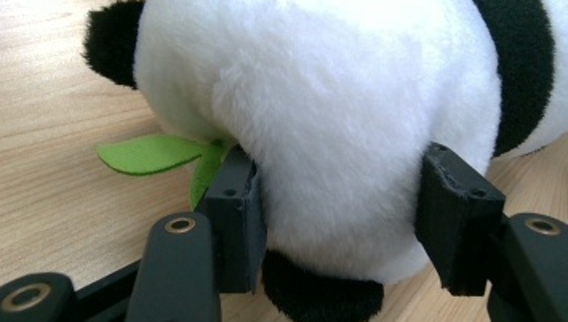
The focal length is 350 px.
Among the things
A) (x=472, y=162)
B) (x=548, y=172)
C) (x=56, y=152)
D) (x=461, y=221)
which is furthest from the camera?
(x=548, y=172)

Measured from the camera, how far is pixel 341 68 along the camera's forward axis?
3.06 inches

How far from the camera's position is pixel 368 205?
83 mm

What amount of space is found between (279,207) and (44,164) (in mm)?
111

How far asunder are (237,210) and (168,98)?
0.05 meters

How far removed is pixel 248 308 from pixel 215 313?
0.296 feet

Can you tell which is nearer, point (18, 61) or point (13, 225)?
point (13, 225)

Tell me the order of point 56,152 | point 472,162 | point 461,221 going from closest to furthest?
point 461,221
point 472,162
point 56,152

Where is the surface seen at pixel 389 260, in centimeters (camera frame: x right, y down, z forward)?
(2.8, 2.6, 8.9)

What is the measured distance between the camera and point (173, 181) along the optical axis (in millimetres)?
156

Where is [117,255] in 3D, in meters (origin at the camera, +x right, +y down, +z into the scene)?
(-0.062, 0.035, 0.132)

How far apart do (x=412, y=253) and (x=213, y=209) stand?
5.5 cm

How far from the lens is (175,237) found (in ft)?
0.22

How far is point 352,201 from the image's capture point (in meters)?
0.08

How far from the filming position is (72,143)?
0.15 metres

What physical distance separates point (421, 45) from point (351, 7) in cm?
1.9

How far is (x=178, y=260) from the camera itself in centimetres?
6.0

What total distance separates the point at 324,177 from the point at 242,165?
20 millimetres

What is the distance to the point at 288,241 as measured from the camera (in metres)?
0.09

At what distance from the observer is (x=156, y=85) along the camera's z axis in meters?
0.10

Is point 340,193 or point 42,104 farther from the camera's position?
point 42,104

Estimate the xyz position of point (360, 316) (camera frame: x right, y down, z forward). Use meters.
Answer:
(0.020, 0.041, 0.090)

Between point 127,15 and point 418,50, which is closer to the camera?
point 418,50
